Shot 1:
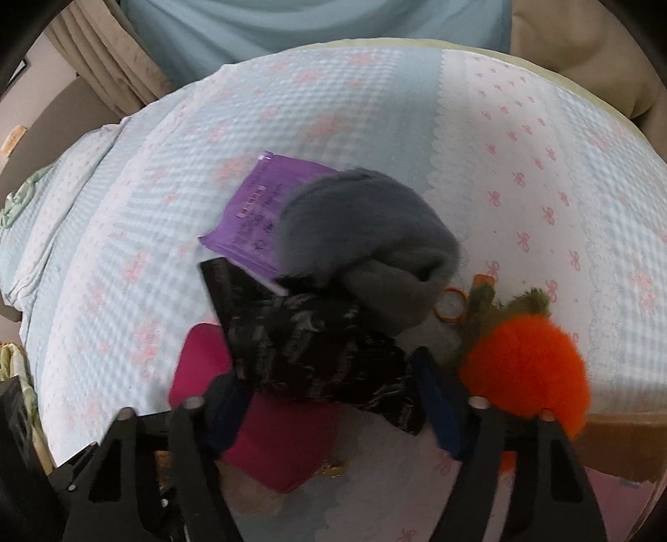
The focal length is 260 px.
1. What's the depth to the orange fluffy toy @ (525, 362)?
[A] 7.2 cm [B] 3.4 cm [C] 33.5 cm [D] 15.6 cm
[A]
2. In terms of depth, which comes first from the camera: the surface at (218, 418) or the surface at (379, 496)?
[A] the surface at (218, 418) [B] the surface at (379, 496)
[A]
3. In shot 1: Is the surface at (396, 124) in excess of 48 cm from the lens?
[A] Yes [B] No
[B]
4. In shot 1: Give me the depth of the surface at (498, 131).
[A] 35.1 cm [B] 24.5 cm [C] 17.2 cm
[C]
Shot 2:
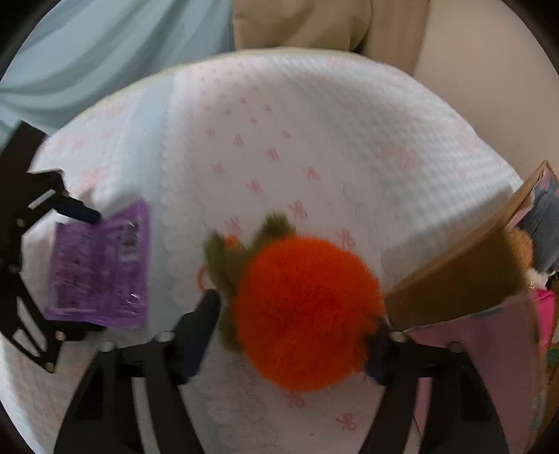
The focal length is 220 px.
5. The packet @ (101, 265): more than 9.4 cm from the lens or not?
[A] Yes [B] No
[A]
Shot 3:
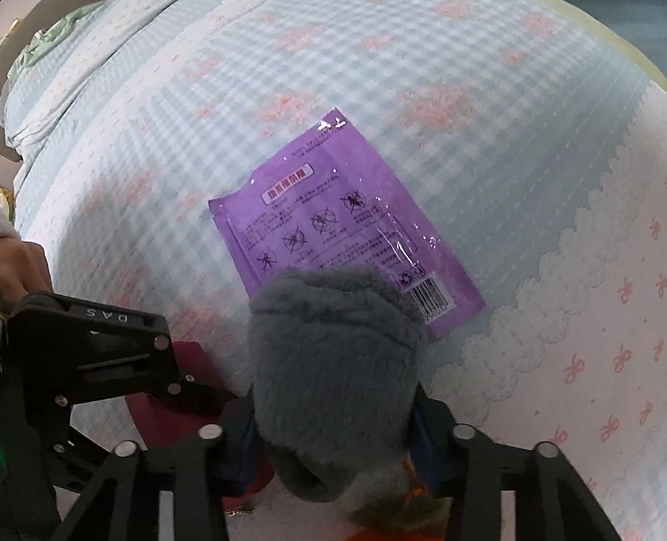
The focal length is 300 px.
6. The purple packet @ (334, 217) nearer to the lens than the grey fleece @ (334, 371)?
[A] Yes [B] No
[B]
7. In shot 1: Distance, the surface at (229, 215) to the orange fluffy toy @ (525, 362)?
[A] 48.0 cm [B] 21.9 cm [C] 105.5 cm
[B]
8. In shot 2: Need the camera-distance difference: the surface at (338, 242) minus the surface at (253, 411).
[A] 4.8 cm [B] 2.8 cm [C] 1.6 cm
[A]
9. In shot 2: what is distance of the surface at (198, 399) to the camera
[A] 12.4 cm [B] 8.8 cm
[B]
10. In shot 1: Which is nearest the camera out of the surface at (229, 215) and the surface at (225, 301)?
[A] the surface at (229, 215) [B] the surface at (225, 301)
[B]
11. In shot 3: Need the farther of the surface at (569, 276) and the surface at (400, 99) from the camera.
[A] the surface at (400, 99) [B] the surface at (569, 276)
[A]
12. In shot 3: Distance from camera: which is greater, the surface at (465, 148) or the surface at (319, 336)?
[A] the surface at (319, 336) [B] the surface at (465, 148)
[B]
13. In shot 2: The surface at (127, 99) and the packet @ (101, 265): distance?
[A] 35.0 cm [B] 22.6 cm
[A]
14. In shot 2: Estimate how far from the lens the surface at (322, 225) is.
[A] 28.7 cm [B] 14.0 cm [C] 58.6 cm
[B]
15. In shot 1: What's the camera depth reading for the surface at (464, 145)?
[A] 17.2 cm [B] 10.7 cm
[A]
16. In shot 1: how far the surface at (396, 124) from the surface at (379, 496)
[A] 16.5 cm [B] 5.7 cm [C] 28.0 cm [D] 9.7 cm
[C]
